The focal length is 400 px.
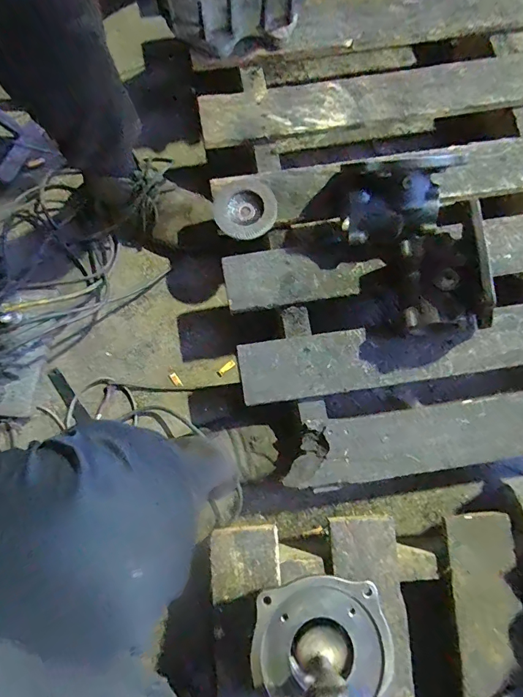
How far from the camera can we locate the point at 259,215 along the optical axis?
629 millimetres

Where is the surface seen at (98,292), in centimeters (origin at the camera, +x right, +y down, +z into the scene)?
(-29.0, -9.9, 71.9)

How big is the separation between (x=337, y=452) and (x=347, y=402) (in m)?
0.129

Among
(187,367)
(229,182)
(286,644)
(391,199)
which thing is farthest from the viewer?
(187,367)

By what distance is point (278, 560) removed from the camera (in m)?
0.549

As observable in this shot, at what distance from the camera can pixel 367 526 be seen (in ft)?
1.809

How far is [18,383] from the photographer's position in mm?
681

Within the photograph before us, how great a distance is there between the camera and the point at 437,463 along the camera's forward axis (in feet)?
1.859

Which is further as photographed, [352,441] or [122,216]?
[122,216]

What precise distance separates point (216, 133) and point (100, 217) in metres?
0.253

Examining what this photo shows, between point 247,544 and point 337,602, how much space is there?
136 millimetres

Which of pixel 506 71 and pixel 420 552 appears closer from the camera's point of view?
pixel 420 552

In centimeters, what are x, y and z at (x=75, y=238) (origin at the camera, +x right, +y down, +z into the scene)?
(-34.3, -20.2, 74.5)

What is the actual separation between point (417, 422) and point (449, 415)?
0.046 meters

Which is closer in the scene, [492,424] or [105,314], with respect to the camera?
[492,424]

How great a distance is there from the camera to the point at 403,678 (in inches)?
20.57

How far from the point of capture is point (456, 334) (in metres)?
0.603

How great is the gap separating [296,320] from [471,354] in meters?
0.263

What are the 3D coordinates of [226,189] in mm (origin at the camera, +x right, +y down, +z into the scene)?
(-54, -247, 630)

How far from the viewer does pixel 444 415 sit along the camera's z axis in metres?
0.578

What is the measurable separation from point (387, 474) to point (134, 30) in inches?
40.56

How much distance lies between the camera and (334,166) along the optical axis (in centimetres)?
63.8

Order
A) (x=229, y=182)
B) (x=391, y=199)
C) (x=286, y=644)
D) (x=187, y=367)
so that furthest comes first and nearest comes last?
(x=187, y=367) → (x=229, y=182) → (x=391, y=199) → (x=286, y=644)
